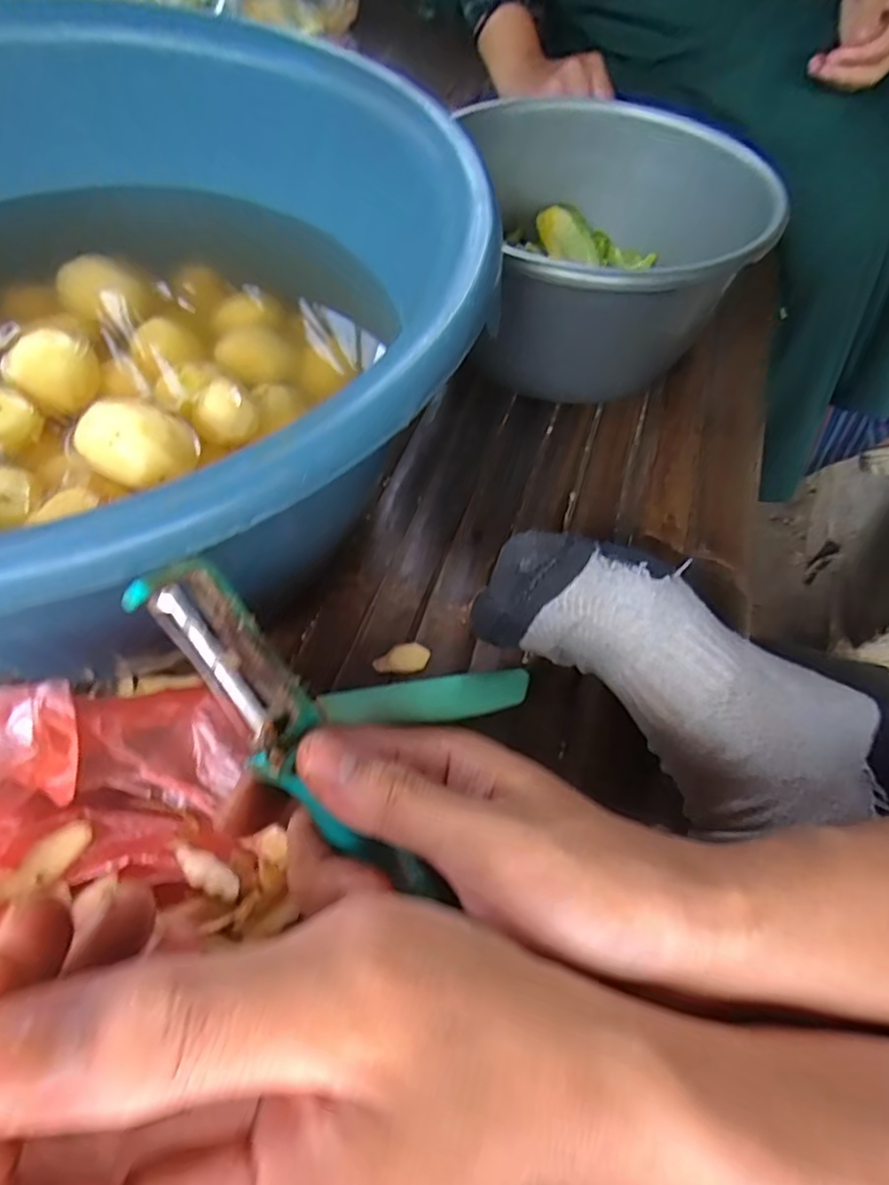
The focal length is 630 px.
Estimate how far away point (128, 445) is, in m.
0.27
